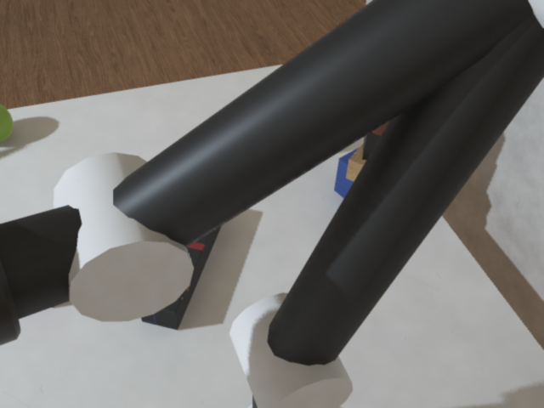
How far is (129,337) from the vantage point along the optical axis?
2.163ft

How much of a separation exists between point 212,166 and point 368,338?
0.437 meters

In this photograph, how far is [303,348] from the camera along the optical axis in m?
0.392

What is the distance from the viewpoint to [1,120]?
2.805ft

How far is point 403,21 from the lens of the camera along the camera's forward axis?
0.258 metres

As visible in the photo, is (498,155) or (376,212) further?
(498,155)

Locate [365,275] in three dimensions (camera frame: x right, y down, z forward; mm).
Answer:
(57, 44, 347)

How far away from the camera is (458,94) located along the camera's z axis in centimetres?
27.8

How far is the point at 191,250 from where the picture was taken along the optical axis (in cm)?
70.7

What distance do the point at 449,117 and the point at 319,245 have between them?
12.5cm

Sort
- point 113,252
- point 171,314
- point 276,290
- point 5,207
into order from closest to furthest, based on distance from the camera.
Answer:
point 113,252
point 171,314
point 276,290
point 5,207

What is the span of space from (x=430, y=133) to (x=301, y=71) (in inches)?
2.89

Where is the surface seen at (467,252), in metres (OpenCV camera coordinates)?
(0.263, 0.064, 0.768)

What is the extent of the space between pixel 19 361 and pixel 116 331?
0.107 metres

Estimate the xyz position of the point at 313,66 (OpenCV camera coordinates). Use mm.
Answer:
(20, -66, 276)

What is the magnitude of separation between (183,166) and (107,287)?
0.273 ft

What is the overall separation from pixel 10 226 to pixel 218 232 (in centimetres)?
46.4

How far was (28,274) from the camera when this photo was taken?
302mm

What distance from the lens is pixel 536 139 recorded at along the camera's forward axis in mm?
719

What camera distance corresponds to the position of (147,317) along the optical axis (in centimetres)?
66.4

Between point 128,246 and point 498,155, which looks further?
point 498,155

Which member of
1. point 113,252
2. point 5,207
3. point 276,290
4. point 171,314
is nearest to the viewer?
point 113,252

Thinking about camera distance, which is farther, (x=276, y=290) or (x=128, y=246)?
(x=276, y=290)
